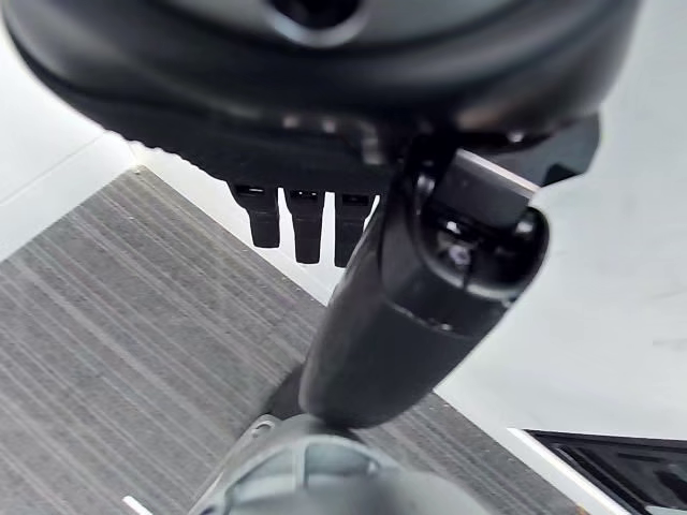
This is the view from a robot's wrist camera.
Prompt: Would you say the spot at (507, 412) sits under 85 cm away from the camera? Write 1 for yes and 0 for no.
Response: 1

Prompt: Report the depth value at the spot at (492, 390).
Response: 51.3 cm

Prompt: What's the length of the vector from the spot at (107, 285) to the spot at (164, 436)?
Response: 29.1 cm

